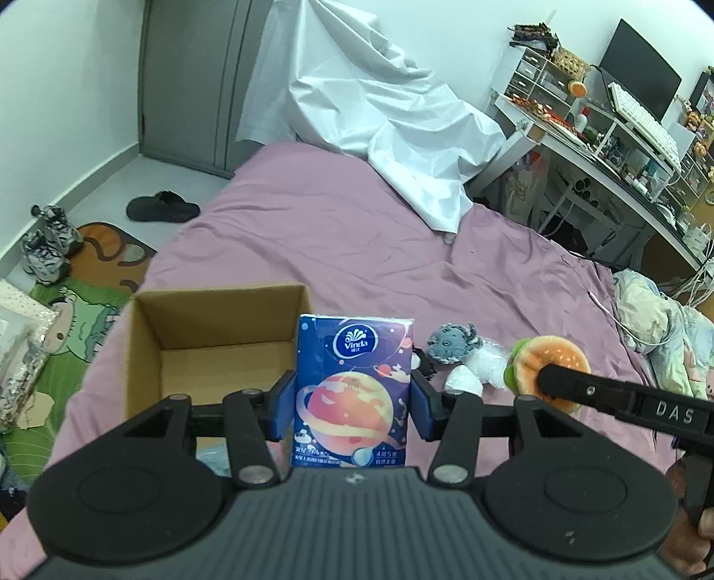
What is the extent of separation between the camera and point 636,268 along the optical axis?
1070 millimetres

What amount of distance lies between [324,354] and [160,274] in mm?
321

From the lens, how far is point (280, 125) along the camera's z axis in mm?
727

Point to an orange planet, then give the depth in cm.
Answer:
[353, 388], 13.0 cm

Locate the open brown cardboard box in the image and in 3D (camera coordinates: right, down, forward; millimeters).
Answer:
(214, 344), at (-141, 48, 316)

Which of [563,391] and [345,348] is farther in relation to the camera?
[563,391]

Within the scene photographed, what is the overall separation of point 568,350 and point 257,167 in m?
0.563

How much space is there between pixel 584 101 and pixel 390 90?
668 mm

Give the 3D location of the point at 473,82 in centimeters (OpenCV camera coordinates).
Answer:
(39.3, -70.3, 87.0)

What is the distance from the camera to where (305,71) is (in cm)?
59.3

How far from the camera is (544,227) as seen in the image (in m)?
1.001

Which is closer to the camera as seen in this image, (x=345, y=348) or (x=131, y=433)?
(x=131, y=433)

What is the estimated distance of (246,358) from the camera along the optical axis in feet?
1.056

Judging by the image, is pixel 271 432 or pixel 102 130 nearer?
pixel 271 432

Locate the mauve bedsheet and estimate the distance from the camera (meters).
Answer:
[339, 241], 0.479 meters

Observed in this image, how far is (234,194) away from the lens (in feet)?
1.593

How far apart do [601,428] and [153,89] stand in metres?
1.800

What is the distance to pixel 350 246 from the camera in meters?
0.477

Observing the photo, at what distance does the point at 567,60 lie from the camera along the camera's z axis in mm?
627

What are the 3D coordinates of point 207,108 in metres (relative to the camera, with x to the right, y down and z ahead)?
(-0.593, -0.766, 1.098)
